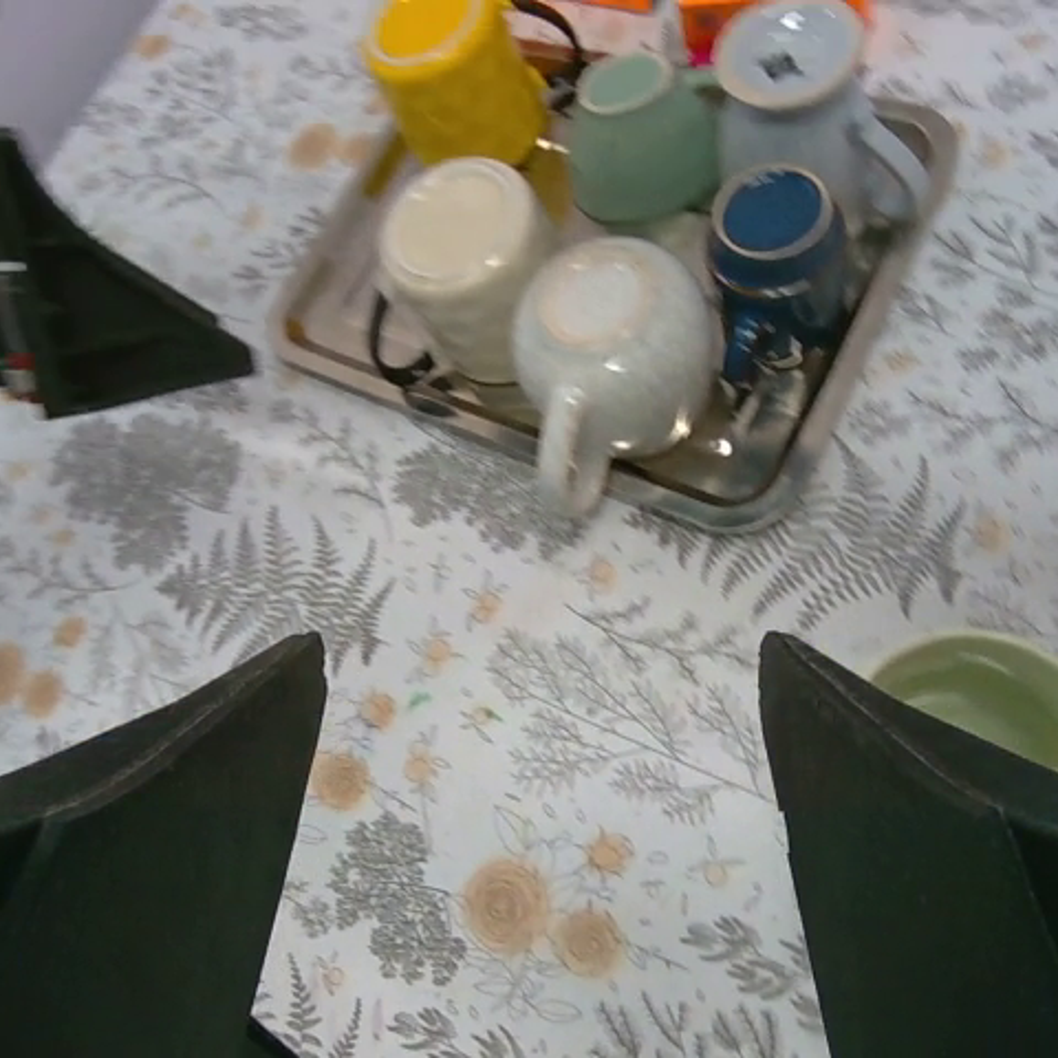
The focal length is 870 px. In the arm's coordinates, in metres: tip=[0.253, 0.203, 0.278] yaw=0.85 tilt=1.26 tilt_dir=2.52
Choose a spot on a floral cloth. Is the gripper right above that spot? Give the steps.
Floral cloth: pixel (538, 865)
Where the gripper would land: (730, 789)
Error right in the picture ≈ -0.088 m
Error up in the picture ≈ -0.031 m
Picture right, in the arm's axes = (cos(yaw), sin(yaw)) = (cos(0.85), sin(0.85)) = (0.660, 0.751)
Picture up, in the arm's axes = (-sin(yaw), cos(yaw)) = (-0.751, 0.660)
Move = error right · picture right + error up · picture up = -0.088 · (0.660, 0.751) + (-0.031) · (-0.751, 0.660) = (-0.035, -0.087) m
New position = tip + move = (0.253, 0.203) + (-0.035, -0.087) = (0.218, 0.116) m
Length of the move = √((-0.035)² + (-0.087)²) = 0.094 m
Lined up (within 0.02 m)? 0.094 ≥ 0.02, so no
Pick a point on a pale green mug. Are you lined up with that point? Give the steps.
Pale green mug: pixel (642, 133)
Where the gripper would land: (730, 789)
Error right in the picture ≈ -0.013 m
Error up in the picture ≈ 0.328 m
Picture right, in the arm's axes = (cos(yaw), sin(yaw)) = (cos(0.85), sin(0.85)) = (0.660, 0.751)
Picture up, in the arm's axes = (-sin(yaw), cos(yaw)) = (-0.751, 0.660)
Move = error right · picture right + error up · picture up = -0.013 · (0.660, 0.751) + 0.328 · (-0.751, 0.660) = (-0.255, 0.207) m
New position = tip + move = (0.253, 0.203) + (-0.255, 0.207) = (-0.002, 0.410) m
Length of the move = √((-0.255)² + 0.207²) = 0.328 m
Lined up (within 0.02 m)? 0.328 ≥ 0.02, so no
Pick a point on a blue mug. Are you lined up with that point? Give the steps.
Blue mug: pixel (779, 241)
Where the gripper would land: (730, 789)
Error right in the picture ≈ 0.049 m
Error up in the picture ≈ 0.219 m
Picture right, in the arm's axes = (cos(yaw), sin(yaw)) = (cos(0.85), sin(0.85)) = (0.660, 0.751)
Picture up, in the arm's axes = (-sin(yaw), cos(yaw)) = (-0.751, 0.660)
Move = error right · picture right + error up · picture up = 0.049 · (0.660, 0.751) + 0.219 · (-0.751, 0.660) = (-0.132, 0.181) m
New position = tip + move = (0.253, 0.203) + (-0.132, 0.181) = (0.121, 0.384) m
Length of the move = √((-0.132)² + 0.181²) = 0.224 m
Lined up (within 0.02 m)? 0.224 ≥ 0.02, so no
